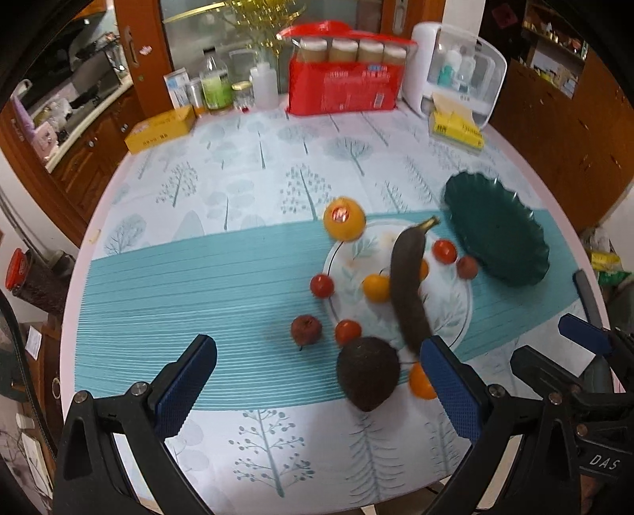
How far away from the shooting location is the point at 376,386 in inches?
7.28

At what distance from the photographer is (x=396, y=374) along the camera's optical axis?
0.19 metres

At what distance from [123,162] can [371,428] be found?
2.453 ft

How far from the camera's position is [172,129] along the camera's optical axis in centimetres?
44.4

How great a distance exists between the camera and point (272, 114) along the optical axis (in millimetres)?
500

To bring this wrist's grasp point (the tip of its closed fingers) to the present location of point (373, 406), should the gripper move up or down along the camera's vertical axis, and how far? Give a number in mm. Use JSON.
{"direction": "down", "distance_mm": 89}

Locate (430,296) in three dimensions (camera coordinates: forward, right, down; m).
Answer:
(0.282, 0.145, 0.035)

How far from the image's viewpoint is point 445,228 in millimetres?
336

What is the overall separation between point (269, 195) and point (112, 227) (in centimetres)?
31.1

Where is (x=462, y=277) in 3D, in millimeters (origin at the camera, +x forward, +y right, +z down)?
(285, 197, 12)

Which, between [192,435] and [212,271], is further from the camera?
[212,271]

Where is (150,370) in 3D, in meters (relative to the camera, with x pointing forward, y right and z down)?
(0.226, -0.200, 0.124)

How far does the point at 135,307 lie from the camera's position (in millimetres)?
264

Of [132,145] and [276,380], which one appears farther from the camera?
[132,145]

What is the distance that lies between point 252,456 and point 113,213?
18.82 inches

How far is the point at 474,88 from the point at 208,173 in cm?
70.4

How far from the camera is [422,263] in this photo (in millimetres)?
267

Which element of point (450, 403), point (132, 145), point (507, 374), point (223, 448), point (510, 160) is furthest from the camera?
point (510, 160)

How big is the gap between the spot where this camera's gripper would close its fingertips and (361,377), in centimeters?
9.0

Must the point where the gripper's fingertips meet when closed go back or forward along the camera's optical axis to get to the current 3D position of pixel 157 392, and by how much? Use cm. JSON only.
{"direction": "back", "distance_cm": 6.7}

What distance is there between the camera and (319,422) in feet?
0.70

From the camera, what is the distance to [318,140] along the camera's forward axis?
0.44 meters

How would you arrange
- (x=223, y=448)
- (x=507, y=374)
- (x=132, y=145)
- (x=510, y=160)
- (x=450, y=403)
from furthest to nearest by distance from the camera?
1. (x=510, y=160)
2. (x=132, y=145)
3. (x=507, y=374)
4. (x=223, y=448)
5. (x=450, y=403)

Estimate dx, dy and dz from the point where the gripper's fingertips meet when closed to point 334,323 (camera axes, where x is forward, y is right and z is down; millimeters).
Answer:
(135, 21, 26)

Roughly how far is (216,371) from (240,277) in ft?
0.39

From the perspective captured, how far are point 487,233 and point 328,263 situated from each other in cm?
27.5

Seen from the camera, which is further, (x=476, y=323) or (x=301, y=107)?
(x=301, y=107)
